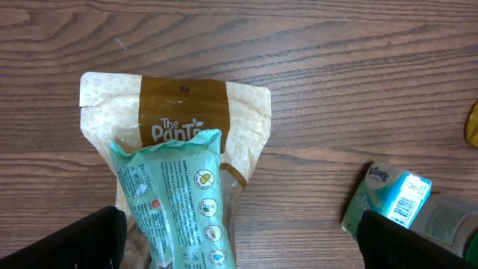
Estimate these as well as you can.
jaws right of the barcode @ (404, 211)?
A) Yes B) No
B
To end up at the barcode, should the green packet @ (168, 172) be nudged left or right?
A) right B) left
A
